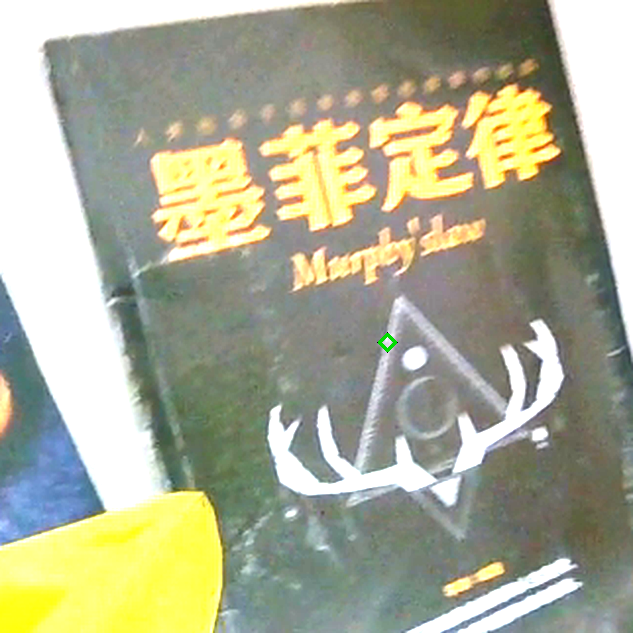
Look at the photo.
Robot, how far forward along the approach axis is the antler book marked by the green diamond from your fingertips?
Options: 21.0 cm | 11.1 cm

11.1 cm

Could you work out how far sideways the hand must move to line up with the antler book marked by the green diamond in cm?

left 1.3 cm

